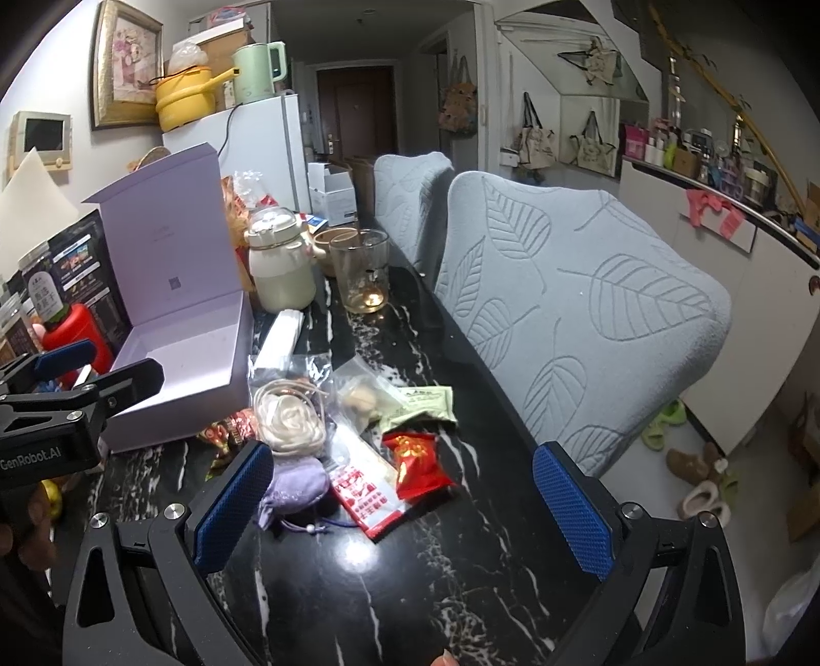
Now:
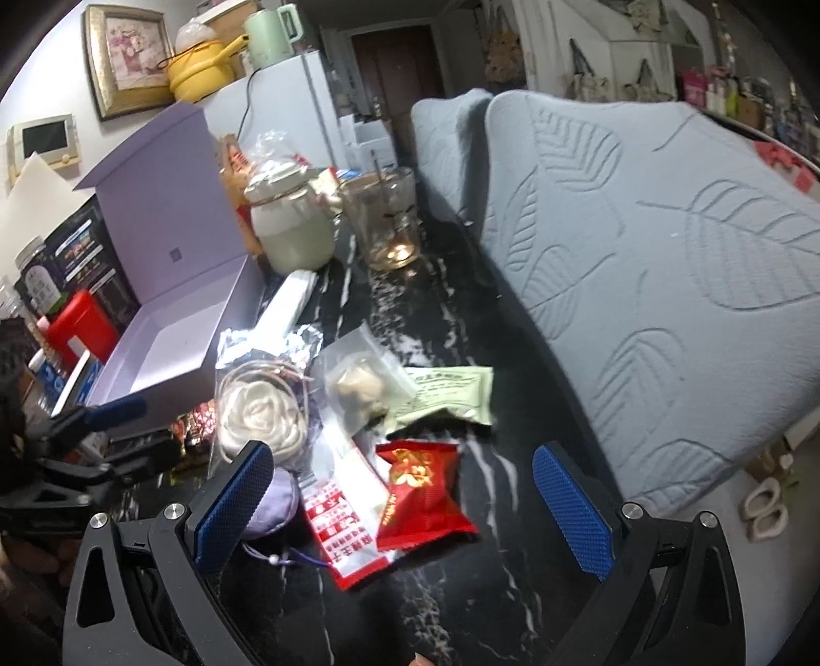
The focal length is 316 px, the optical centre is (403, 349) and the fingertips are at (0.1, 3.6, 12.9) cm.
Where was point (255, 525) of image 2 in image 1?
[300, 499]
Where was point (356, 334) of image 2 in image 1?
[353, 362]
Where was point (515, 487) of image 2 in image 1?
[476, 462]
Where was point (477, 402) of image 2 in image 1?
[445, 408]
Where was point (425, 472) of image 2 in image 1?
[421, 448]
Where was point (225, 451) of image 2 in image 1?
[272, 446]
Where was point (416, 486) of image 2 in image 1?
[417, 456]
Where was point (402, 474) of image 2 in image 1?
[406, 450]
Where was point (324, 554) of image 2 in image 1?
[353, 515]
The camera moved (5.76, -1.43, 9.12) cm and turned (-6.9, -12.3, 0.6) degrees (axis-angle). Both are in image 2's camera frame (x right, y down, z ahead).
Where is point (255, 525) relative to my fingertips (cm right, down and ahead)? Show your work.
Same point in image 1: (300, 499)
Lens distortion: too large to triangulate
Estimated depth ≈ 14.8 cm
Right of the camera ≈ -8.6 cm
Down from the camera ≈ 10.2 cm
From the fingertips = (right, down, depth) − fingertips = (-8.6, 10.2, 14.8) − (0.1, 3.6, 12.9) = (-8.7, 6.6, 1.9) cm
Would closing now pinch that exact spot? no
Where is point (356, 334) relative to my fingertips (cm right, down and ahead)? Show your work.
Same point in image 1: (353, 362)
Lens distortion: small
With the camera's turn undone = (353, 362) rotated by (6.9, 12.3, -0.6) degrees = (421, 324)
Parallax in x = 421 − 356 = 65 px
Pixels from centre = 421 − 403 = 18 px
Depth = (focal length × move right − pixels from centre × move ahead) / parallax = (316 × 5.76 − 18 × 9.12) / 65 = (1820.16 − 164.16) / 65 = 1656 / 65 = 25.5 cm
Right of the camera = (x − centre x) × depth / focal length = (356 − 403) × 25.5 / 316 = -3.8 cm
Down from the camera = (y − centre y) × depth / focal length = (334 − 349) × 25.5 / 316 = -1.2 cm
From the fingertips = (right, down, depth) − fingertips = (-3.8, -1.2, 25.5) − (0.1, 3.6, 12.9) = (-3.9, -4.8, 12.6) cm
Would closing now pinch that exact spot? no
